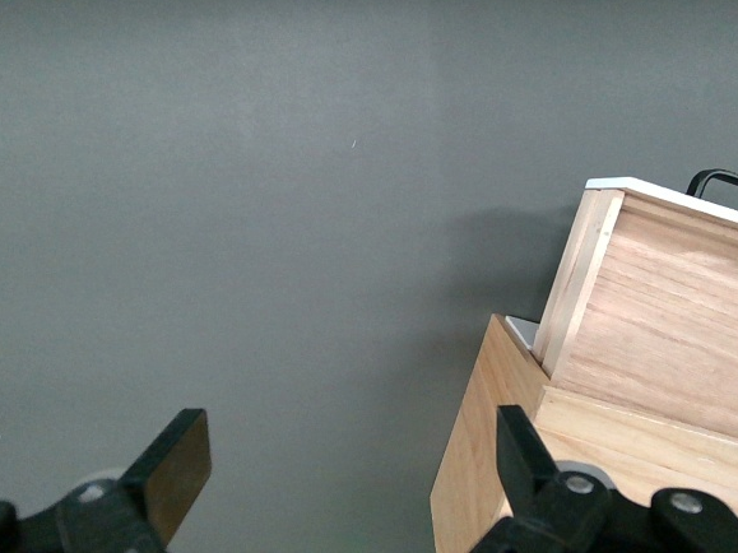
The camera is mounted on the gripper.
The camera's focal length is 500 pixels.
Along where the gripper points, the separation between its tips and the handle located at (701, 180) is 10 inches.
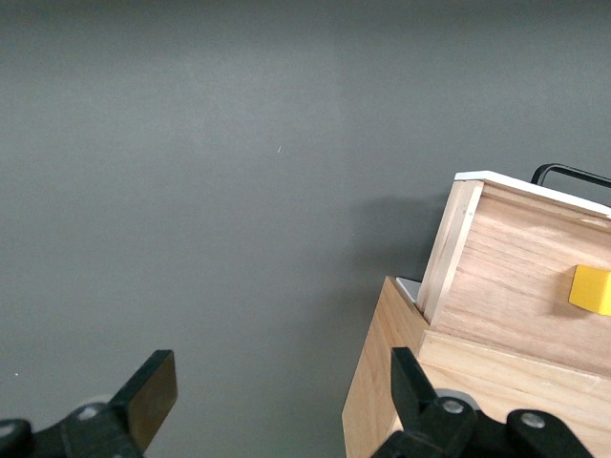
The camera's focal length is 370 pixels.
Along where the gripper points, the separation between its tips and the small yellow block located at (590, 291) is 11 inches.
